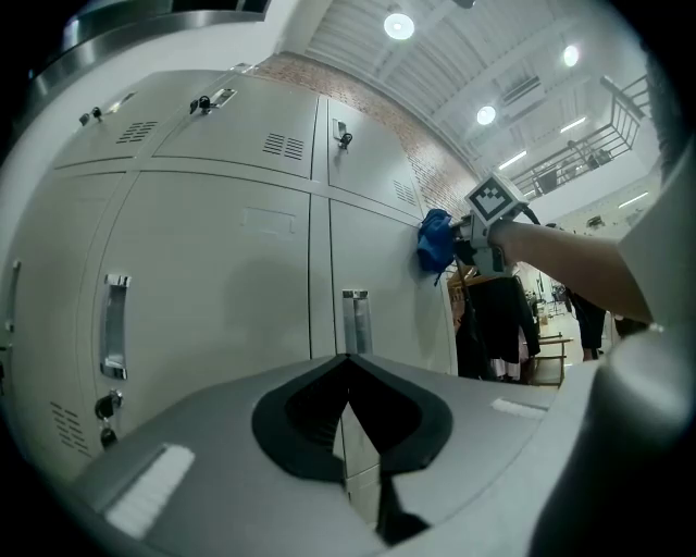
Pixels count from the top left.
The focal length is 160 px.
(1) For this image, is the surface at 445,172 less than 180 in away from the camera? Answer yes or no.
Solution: Yes.
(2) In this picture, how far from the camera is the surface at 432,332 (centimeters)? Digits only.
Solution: 28.4
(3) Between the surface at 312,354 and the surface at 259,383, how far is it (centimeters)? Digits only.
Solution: 11.6
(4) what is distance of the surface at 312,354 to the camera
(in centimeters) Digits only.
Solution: 17.3
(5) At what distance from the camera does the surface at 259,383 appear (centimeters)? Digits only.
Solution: 6.4
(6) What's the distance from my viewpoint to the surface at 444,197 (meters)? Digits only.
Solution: 2.276
